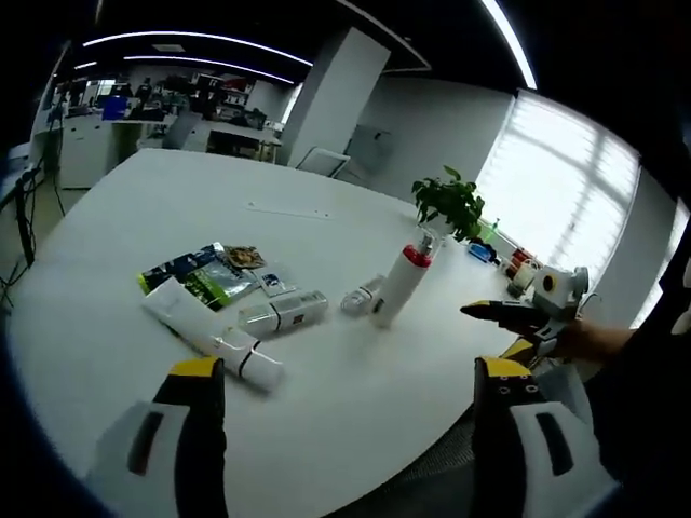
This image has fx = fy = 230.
Input: Camera distance of the potted plant @ (449,204), in centimetres? Number only.
Output: 91.2
Input: Camera distance of the small white bottle @ (414,261), in centimetres? Number only.
Output: 29.7
Input: How far is the potted plant @ (449,204) located from the small white bottle @ (414,261), in centimetres? Number only.
Output: 74.6
Input: Find the true width of the small white bottle @ (414,261). [centimetres] Number only.
Output: 4.2
